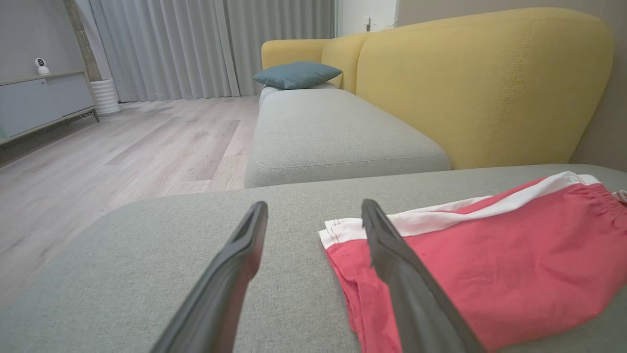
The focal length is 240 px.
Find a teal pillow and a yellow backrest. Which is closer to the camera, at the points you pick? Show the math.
Teal pillow: pixel (299, 75), depth ≈ 156.1 cm
Yellow backrest: pixel (491, 79), depth ≈ 55.0 cm
Comparison: 55.0 < 156.1
Answer: yellow backrest
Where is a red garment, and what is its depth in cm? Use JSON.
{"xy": [521, 249], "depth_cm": 22.7}
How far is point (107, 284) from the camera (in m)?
0.248
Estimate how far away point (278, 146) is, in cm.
65.1
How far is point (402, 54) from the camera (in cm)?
94.2
